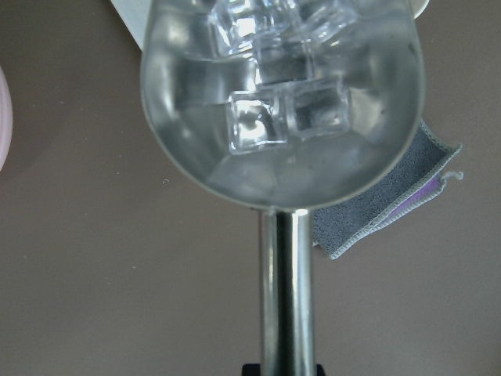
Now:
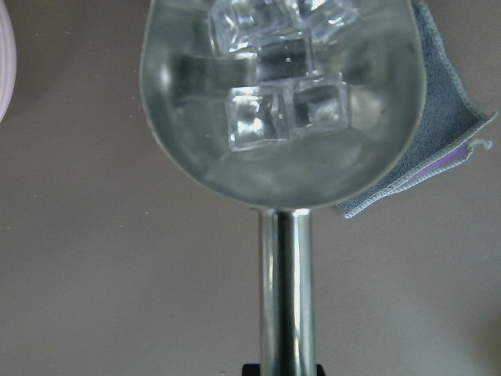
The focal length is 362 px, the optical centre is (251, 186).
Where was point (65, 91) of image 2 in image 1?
[57, 153]
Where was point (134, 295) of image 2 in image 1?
[121, 358]
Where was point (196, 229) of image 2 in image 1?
[183, 281]
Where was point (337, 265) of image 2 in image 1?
[329, 310]
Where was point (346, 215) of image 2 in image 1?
[332, 256]
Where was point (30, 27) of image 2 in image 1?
[28, 99]
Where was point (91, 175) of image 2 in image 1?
[79, 232]
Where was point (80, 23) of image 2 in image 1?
[72, 93]
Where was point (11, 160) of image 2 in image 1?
[2, 223]
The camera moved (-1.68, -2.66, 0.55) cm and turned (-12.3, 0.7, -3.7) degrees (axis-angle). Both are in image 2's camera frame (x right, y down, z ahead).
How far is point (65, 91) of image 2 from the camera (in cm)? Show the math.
Same point in image 1: (57, 153)
Lens distortion: small
Without the rotation = (57, 153) rotated by (12.3, -0.7, 3.7) degrees = (47, 58)
Shift in y = 58 − 91 = -33 px
Pixels from centre = 58 − 186 = -128 px
Depth = (focal length × move down − pixels from centre × move ahead) ÷ shift = (362 × (-2.66) − (-128) × 0.55) ÷ (-33) = (-962.92 − (-70.4)) ÷ (-33) = -892.52 ÷ (-33) = 27.0 cm
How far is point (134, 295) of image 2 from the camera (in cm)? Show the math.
Same point in image 1: (121, 358)
Lens distortion: small
Without the rotation = (121, 358) rotated by (12.3, -0.7, 3.7) degrees = (118, 263)
Shift in y = 263 − 295 = -32 px
Pixels from centre = 263 − 186 = 77 px
Depth = (focal length × move down − pixels from centre × move ahead) ÷ shift = (362 × (-2.66) − 77 × 0.55) ÷ (-32) = (-962.92 − 42.35) ÷ (-32) = -1005.27 ÷ (-32) = 31.4 cm
